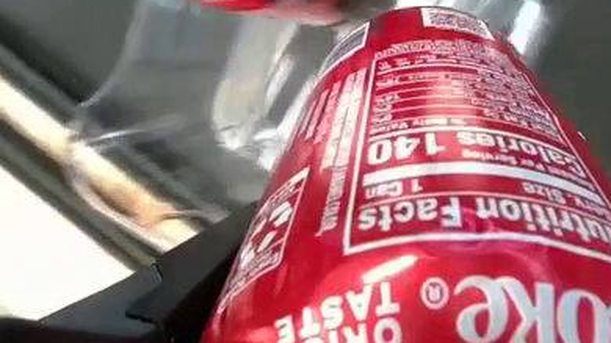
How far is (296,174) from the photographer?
78mm

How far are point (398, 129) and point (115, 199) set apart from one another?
313 mm

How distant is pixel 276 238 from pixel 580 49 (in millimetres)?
251

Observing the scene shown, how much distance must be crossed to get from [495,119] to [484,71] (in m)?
0.017

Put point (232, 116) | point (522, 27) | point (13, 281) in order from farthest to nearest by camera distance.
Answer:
point (13, 281), point (232, 116), point (522, 27)

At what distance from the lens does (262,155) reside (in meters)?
0.326

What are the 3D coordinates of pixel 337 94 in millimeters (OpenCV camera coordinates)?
(6, -14, 92)

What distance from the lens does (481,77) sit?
0.084 meters

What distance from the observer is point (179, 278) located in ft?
0.246

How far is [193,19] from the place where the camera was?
0.324 metres

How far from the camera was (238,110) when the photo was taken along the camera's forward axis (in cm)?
32.6

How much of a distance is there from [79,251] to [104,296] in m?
0.321

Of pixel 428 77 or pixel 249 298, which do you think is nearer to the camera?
pixel 249 298

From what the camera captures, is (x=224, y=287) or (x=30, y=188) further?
(x=30, y=188)

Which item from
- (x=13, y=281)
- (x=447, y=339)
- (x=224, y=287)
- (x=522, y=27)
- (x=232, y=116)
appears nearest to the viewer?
(x=447, y=339)

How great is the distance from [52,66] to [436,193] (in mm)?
359

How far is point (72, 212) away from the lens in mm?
363

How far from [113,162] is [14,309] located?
0.500 ft

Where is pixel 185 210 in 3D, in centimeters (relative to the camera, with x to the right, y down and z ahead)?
(-7.4, 2.4, 33.6)

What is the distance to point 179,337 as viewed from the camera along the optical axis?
0.069 meters

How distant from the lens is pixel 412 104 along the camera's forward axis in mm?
78

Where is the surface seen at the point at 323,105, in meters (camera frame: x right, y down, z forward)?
(0.004, -0.012, 0.093)

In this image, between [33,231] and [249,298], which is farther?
[33,231]
